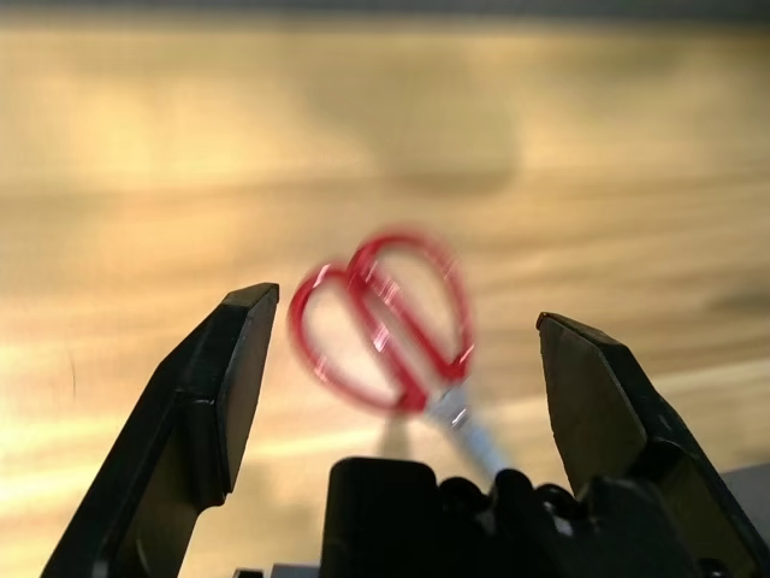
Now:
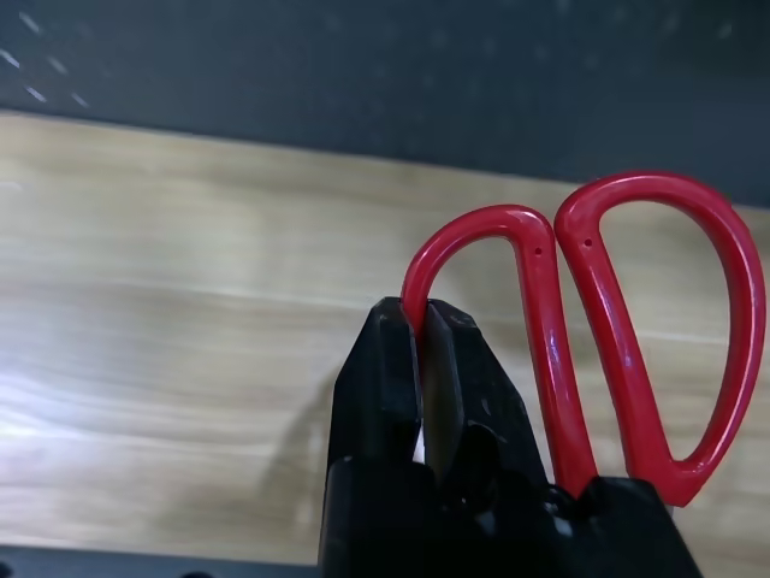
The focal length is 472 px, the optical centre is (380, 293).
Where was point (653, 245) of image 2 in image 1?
[532, 69]
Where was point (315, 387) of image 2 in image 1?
[231, 253]
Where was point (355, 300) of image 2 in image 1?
[254, 165]
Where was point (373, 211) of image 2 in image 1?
[255, 76]
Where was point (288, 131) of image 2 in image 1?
out of view
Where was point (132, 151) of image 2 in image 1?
out of view
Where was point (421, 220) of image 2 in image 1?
[306, 78]
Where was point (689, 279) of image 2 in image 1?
[568, 96]
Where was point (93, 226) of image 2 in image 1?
out of view
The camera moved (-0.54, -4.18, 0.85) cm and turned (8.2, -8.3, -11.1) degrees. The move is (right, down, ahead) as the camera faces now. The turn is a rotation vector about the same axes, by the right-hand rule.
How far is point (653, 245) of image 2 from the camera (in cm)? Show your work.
Match in image 1: (532, 69)
Lens distortion: small
Without the rotation = (532, 69) rotated by (-8.2, 8.3, 11.1) degrees = (636, 175)
Shift in y = 175 - 245 = -70 px
Pixels from centre = 175 - 293 = -118 px
Depth = (focal length * move down - pixels from centre * move ahead) / shift = (472 * (-4.18) - (-118) * 0.85) / (-70) = (-1972.96 - (-100.3)) / (-70) = -1872.66 / (-70) = 26.8 cm
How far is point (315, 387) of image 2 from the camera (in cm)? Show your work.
Match in image 1: (231, 253)
Lens distortion: small
Without the rotation = (231, 253) rotated by (-8.2, 8.3, 11.1) degrees = (307, 300)
Shift in y = 300 - 387 = -87 px
Pixels from centre = 300 - 293 = 7 px
Depth = (focal length * move down - pixels from centre * move ahead) / shift = (472 * (-4.18) - 7 * 0.85) / (-87) = (-1972.96 - 5.95) / (-87) = -1978.91 / (-87) = 22.7 cm
